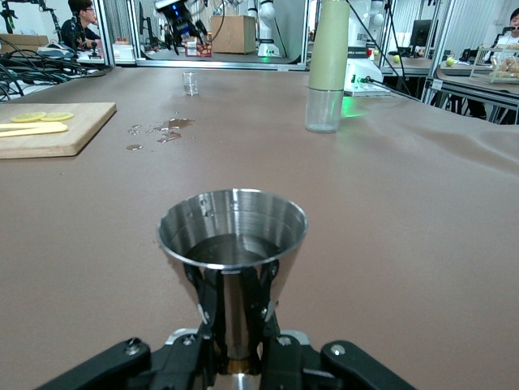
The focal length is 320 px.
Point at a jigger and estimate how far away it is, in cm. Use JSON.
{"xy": [229, 241], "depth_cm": 12.1}
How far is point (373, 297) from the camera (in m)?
0.238
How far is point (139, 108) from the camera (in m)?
0.790
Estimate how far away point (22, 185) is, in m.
0.383
